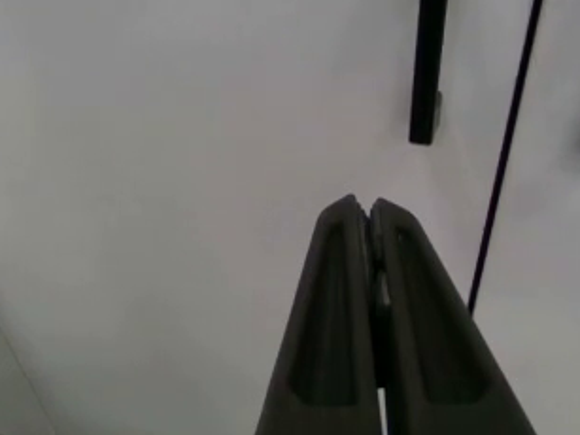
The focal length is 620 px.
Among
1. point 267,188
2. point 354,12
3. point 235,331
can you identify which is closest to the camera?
point 354,12

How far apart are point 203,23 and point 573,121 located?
17.7cm

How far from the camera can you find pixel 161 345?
48.9 centimetres

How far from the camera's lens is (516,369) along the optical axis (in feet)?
1.279

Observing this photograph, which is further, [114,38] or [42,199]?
[42,199]

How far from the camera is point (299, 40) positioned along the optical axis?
0.931 ft

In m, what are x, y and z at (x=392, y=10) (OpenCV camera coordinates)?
(0.044, -0.088, 0.262)

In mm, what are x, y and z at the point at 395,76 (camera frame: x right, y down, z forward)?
(49, -64, 281)

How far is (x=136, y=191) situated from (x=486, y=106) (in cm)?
21.3

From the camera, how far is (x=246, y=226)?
37.4cm

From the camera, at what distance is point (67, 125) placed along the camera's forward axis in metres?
0.360

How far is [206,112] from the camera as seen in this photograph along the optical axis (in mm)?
326

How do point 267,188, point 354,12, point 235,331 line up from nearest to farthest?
point 354,12
point 267,188
point 235,331

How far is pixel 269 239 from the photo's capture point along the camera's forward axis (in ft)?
1.232

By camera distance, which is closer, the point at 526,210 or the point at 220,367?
the point at 526,210

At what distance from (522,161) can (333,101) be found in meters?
0.097

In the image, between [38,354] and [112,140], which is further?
[38,354]

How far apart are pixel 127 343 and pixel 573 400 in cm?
33.7

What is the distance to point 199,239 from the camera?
0.394 meters

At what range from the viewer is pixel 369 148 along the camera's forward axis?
12.30 inches

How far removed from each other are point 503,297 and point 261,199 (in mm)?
153

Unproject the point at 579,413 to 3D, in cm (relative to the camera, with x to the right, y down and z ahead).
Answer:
(19.6, 13.3, 40.2)

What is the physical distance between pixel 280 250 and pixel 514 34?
18.7cm
